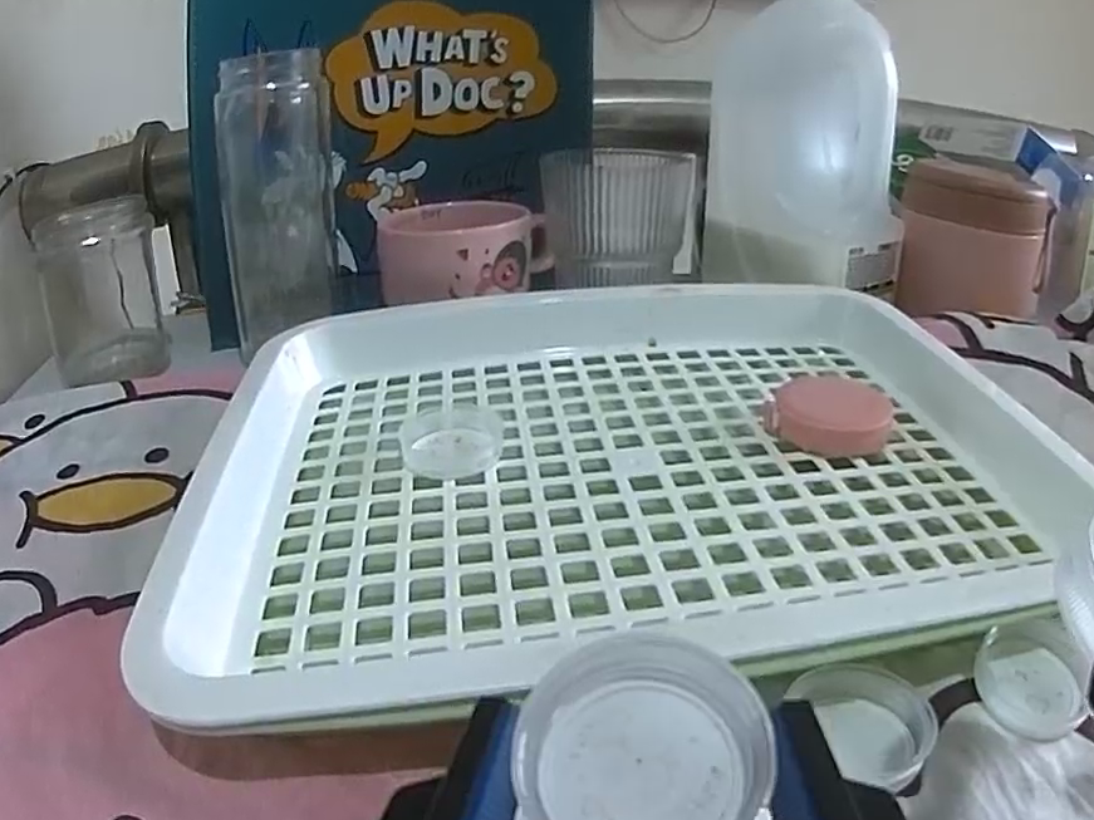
The width of the pink lid is 2 inches.
The milk jug appears at a camera distance of 16 inches.
The distance between the lens and the teal bag is 16 inches.
Of the white slotted tray and the pink mug, the one in front from the camera's view is the white slotted tray.
Measured point to point, the white slotted tray at (x=302, y=690) and the pink mug at (x=457, y=250) are 11 inches apart.
